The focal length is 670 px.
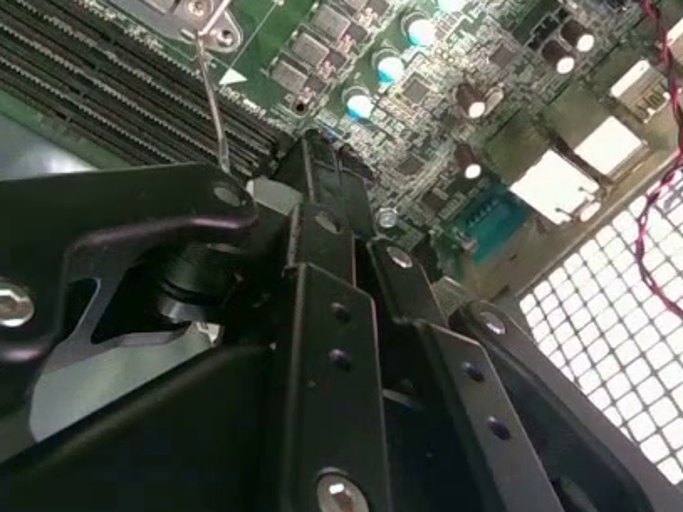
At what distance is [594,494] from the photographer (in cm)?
9.8

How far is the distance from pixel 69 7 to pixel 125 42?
0.02 m

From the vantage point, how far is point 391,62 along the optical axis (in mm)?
196

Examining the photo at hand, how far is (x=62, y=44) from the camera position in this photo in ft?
0.62

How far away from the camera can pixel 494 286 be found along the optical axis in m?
0.23

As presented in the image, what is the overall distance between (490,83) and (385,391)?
0.470 feet

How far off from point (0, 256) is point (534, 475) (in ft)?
0.22

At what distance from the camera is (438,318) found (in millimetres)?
111

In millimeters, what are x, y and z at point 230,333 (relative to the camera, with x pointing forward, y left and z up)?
(110, 18, -13)

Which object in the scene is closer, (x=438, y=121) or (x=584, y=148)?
(x=584, y=148)

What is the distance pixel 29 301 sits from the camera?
0.07 m

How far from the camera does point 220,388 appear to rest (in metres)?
0.08

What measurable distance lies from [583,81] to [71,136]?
16.4cm

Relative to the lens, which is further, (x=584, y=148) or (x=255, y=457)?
(x=584, y=148)

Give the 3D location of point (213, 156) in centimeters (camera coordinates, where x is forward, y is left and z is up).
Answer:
(21.6, 4.2, 3.3)

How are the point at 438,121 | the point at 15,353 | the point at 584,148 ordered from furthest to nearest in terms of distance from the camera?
the point at 438,121
the point at 584,148
the point at 15,353

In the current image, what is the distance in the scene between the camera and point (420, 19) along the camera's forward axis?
7.46 inches

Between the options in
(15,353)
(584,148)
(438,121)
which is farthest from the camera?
(438,121)

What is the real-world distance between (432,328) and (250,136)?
0.13m

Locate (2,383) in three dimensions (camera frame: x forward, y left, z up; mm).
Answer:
(65, 34, -13)

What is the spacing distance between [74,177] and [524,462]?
7.0 cm

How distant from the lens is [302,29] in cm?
19.3

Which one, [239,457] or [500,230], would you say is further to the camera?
[500,230]
